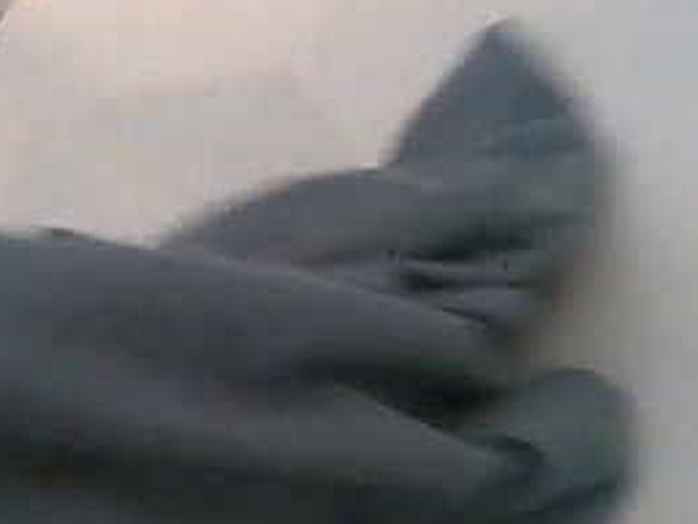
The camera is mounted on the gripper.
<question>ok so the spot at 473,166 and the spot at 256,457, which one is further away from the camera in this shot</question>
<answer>the spot at 473,166</answer>
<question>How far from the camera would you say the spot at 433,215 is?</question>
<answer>435 millimeters</answer>
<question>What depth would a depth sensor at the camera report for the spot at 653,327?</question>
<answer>419 millimeters</answer>
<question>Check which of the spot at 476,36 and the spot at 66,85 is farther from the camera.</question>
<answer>the spot at 66,85</answer>
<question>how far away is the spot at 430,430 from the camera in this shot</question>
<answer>364 millimeters</answer>
